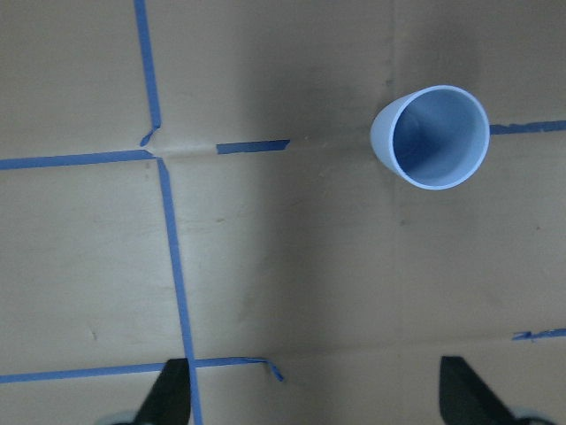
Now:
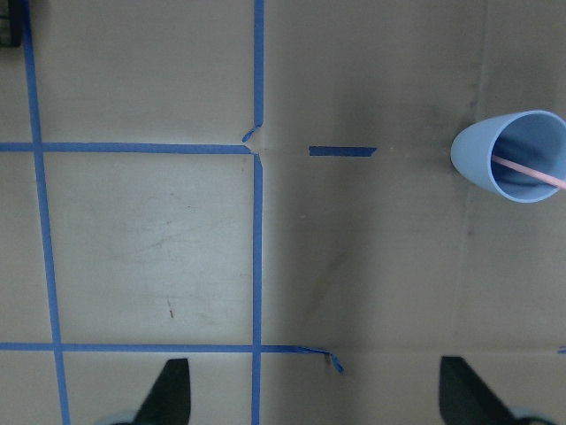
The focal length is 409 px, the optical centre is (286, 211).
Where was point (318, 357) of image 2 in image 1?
[257, 367]
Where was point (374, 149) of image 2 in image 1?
[287, 141]
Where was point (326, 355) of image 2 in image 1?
[265, 364]
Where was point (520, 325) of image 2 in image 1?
[467, 314]
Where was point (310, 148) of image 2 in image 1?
[218, 146]
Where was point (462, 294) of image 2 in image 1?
[402, 287]
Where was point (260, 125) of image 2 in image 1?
[158, 126]
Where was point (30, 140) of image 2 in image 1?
out of view
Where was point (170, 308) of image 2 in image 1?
[91, 330]
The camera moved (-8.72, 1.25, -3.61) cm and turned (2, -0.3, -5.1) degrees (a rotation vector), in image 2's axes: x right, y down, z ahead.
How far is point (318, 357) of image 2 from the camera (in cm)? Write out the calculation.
In image 1: (257, 367)
Lens distortion: small
Corrected for the turn = (257, 367) rotated by (-2, 0.3, 5.1) degrees = (244, 380)
Parallax in x = 244 - 318 = -74 px
Pixels from centre = 244 - 286 = -42 px
Depth = (focal length * move right - pixels from centre * move ahead) / parallax = (409 * (-8.72) - (-42) * (-3.61)) / (-74) = (-3566.48 - 151.62) / (-74) = -3718.1 / (-74) = 50.2 cm
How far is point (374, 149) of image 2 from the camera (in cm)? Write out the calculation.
In image 1: (287, 141)
Lens distortion: small
Corrected for the turn = (287, 141) rotated by (-2, 0.3, 5.1) degrees = (295, 156)
Parallax in x = 295 - 374 = -79 px
Pixels from centre = 295 - 286 = 9 px
Depth = (focal length * move right - pixels from centre * move ahead) / parallax = (409 * (-8.72) - 9 * (-3.61)) / (-79) = (-3566.48 - (-32.49)) / (-79) = -3533.99 / (-79) = 44.7 cm
